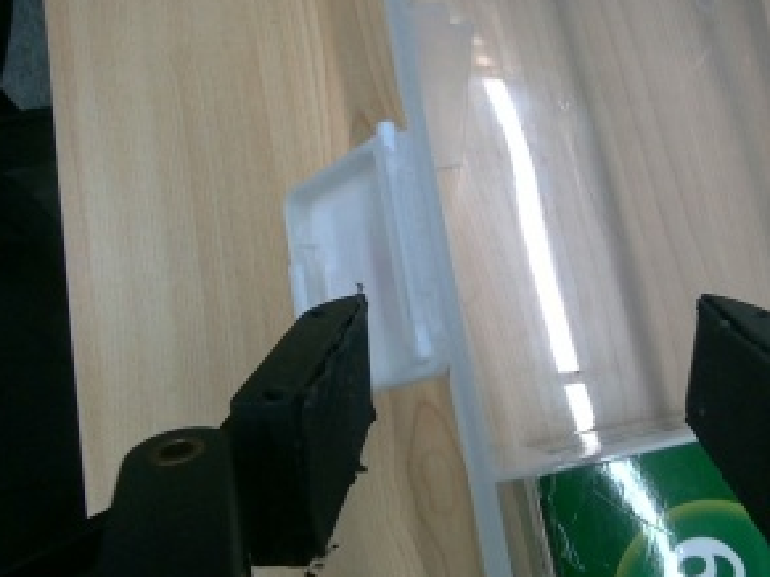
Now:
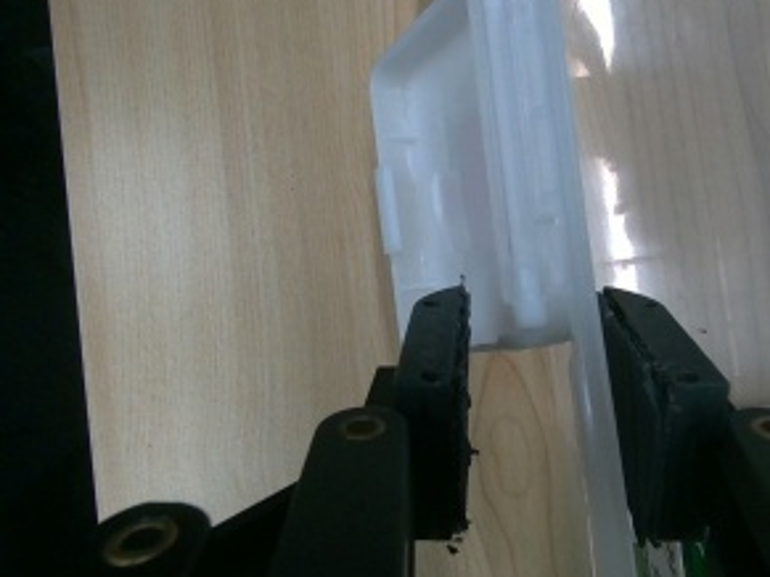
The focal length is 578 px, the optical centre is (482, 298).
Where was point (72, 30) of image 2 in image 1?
[76, 171]
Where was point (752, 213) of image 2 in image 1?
[607, 281]
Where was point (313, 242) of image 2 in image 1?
[273, 324]
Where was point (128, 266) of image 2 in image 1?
[120, 352]
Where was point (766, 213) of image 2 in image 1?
[617, 281]
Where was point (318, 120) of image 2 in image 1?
[275, 230]
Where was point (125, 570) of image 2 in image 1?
on the gripper
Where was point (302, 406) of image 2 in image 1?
hidden
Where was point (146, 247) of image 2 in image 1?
[136, 337]
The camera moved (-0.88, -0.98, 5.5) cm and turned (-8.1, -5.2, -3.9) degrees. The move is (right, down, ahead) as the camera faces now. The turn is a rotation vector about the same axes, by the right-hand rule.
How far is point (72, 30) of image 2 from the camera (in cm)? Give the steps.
In image 1: (76, 171)
Lens distortion: small
Without the rotation = (76, 171) rotated by (8.1, 5.2, 3.9) degrees = (146, 66)
Disparity in x = 146 - 72 = 74 px
Pixels from centre = 146 - 482 = -336 px
Depth = (focal length · move right - pixels from centre · move ahead) / disparity = (578 · (-0.88) - (-336) · 5.5) / 74 = (-508.64 - (-1848)) / 74 = 1339.36 / 74 = 18.1 cm
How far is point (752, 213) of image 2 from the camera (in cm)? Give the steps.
In image 1: (607, 281)
Lens distortion: small
Without the rotation = (607, 281) rotated by (8.1, 5.2, 3.9) degrees = (669, 208)
Disparity in x = 669 - 752 = -83 px
Pixels from centre = 669 - 482 = 187 px
Depth = (focal length · move right - pixels from centre · move ahead) / disparity = (578 · (-0.88) - 187 · 5.5) / (-83) = (-508.64 - 1028.5) / (-83) = -1537.14 / (-83) = 18.5 cm
